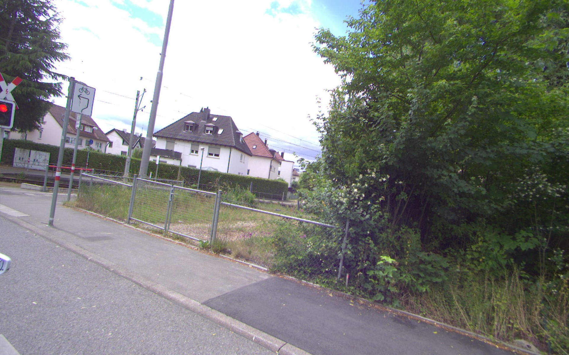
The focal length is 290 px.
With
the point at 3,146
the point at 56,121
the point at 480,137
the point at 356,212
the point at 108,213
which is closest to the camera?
the point at 356,212

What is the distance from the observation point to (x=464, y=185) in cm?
400

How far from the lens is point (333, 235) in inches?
188

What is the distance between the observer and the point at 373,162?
4.61 meters

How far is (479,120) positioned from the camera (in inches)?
149

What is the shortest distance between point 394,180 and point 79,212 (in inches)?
326

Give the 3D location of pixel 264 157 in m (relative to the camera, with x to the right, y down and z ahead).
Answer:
(-4.00, -5.11, 55.38)

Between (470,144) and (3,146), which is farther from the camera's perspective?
(3,146)

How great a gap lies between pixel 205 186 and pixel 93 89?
2391cm

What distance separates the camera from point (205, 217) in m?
9.69

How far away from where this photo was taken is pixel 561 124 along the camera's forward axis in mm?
4484

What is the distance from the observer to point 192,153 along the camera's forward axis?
4162 centimetres

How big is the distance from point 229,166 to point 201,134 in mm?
6341

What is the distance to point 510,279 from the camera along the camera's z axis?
4860 millimetres

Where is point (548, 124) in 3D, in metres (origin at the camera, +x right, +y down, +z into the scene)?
(4.27, -0.95, 4.74)

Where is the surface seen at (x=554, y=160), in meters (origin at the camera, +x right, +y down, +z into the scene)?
(3.82, -0.34, 4.15)

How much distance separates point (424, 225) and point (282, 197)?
30910 mm

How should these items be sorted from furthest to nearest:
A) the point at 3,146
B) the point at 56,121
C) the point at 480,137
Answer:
the point at 56,121
the point at 3,146
the point at 480,137

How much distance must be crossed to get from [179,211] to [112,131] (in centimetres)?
7019

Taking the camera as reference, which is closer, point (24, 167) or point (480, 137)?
point (480, 137)

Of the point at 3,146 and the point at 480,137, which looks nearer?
the point at 480,137

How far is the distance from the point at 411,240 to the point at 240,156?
4116cm

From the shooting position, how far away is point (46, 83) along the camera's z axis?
21703 mm
